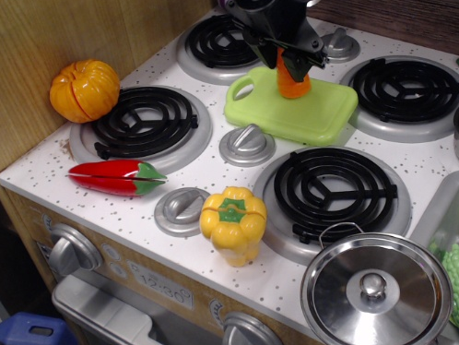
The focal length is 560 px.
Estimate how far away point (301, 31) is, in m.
0.46
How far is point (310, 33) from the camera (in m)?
0.46
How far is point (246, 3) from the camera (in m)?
0.42
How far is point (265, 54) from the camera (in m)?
0.52
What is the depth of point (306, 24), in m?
0.46
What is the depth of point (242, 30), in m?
0.49
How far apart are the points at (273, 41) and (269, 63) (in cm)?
4.4
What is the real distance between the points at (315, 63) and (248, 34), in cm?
6.8
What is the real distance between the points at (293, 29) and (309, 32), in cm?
1.4
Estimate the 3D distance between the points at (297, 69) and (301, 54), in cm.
1.5
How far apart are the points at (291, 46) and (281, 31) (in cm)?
1.6
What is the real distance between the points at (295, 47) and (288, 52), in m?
0.008
